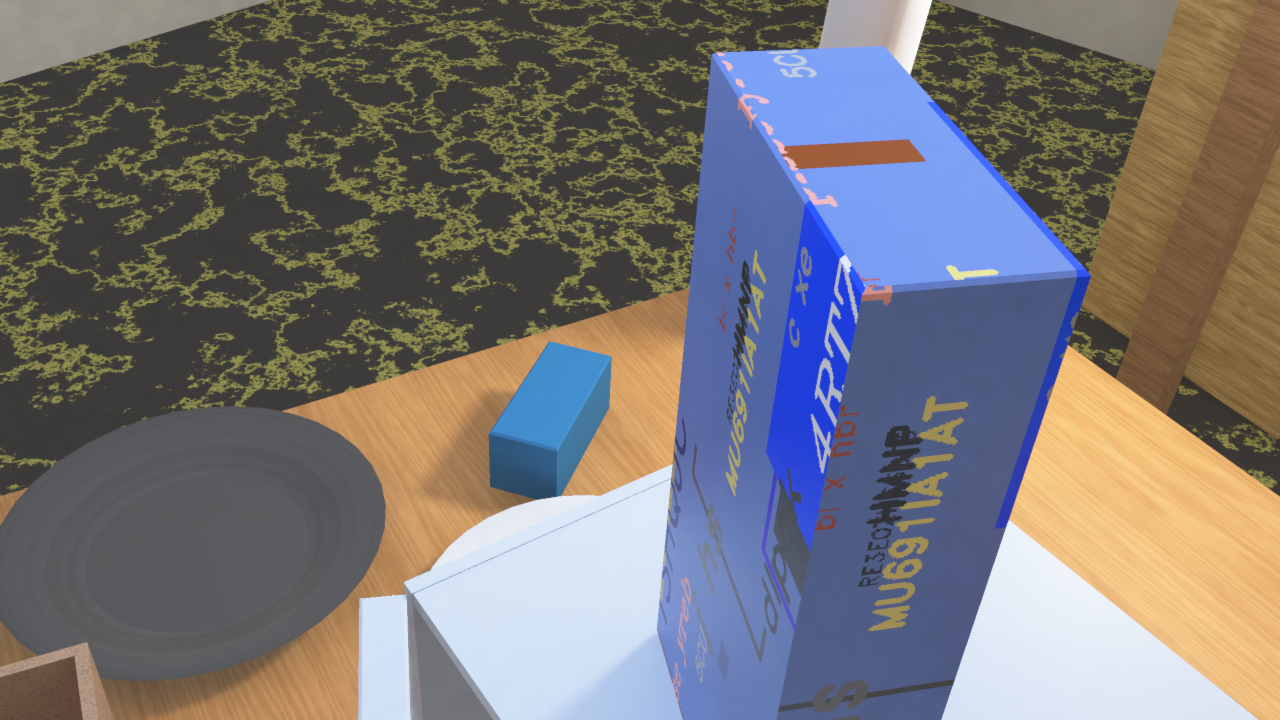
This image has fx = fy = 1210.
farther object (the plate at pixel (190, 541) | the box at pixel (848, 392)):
plate
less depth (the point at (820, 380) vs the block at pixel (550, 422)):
point at (820, 380)
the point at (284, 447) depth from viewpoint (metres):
0.77
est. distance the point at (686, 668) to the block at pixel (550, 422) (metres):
0.43
